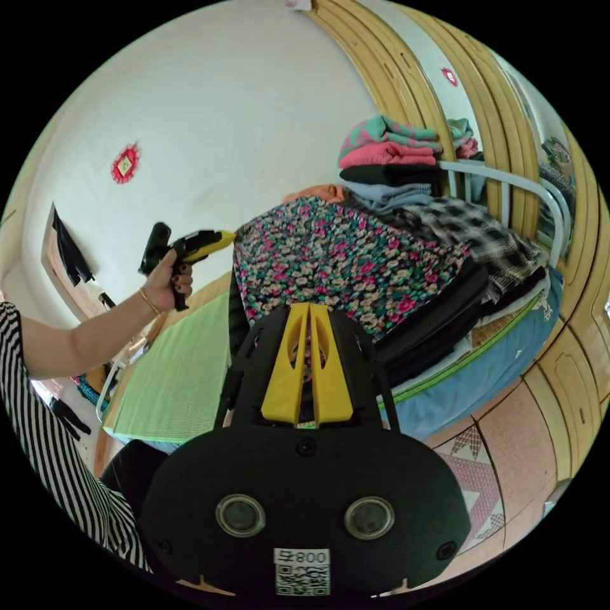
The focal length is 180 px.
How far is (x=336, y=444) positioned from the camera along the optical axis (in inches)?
1.78

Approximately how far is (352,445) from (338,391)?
24 millimetres

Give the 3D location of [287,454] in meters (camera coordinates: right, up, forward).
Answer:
(-0.006, -0.042, 0.043)

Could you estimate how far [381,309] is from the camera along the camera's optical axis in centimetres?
20.3

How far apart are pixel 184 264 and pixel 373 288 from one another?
12.70 inches

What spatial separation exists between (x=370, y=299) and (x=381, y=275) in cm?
3.9

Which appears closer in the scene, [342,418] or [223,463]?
[223,463]

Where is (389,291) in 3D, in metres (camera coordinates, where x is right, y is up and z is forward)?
(0.101, 0.024, 0.209)

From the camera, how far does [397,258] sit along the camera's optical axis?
222 mm

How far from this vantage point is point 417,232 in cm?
34.4

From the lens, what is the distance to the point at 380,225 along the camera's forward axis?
10.30 inches

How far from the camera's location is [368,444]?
1.76 inches

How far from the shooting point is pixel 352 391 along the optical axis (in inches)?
2.65

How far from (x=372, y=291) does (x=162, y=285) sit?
340mm

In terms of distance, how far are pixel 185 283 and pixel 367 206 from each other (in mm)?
584

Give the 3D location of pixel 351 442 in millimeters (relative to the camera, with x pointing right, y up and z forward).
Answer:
(13, -40, 46)

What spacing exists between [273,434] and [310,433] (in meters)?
0.011

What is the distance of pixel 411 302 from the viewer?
7.51 inches

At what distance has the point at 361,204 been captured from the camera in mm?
554
